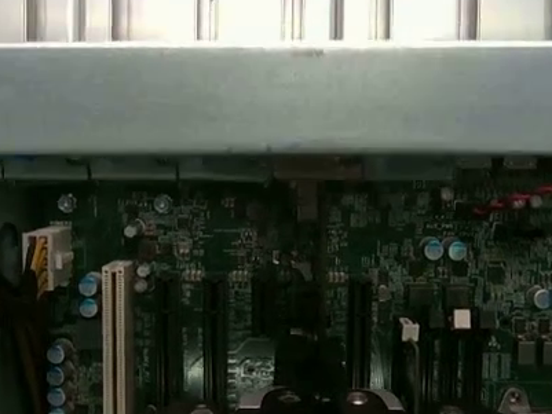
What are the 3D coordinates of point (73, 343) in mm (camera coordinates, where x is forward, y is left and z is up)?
(237, 88, -59)

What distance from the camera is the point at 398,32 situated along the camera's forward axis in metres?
0.242

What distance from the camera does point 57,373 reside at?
23.1 centimetres

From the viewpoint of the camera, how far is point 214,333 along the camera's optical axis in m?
0.233

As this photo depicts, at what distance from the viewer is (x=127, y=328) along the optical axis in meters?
0.228

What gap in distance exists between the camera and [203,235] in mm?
233

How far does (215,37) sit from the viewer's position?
0.798 ft

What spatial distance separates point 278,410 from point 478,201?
6.12 inches

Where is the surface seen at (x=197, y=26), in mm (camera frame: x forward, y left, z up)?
(243, 36, 82)

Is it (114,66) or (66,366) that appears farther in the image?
(66,366)

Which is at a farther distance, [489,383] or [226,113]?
[489,383]

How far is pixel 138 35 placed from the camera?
0.244 metres

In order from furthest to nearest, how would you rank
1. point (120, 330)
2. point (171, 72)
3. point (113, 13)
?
point (113, 13) > point (120, 330) > point (171, 72)

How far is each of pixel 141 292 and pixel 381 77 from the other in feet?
0.591

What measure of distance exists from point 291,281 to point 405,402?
0.070 m

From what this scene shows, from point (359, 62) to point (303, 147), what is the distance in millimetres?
15

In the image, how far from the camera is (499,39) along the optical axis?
0.793ft

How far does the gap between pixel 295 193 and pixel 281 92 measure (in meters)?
0.152

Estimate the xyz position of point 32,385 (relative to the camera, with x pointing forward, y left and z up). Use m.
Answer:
(0.227, 0.101, -0.074)

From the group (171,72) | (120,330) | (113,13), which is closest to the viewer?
(171,72)

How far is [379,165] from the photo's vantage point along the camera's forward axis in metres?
0.118

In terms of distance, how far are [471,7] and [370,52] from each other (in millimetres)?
193

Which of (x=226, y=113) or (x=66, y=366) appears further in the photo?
(x=66, y=366)
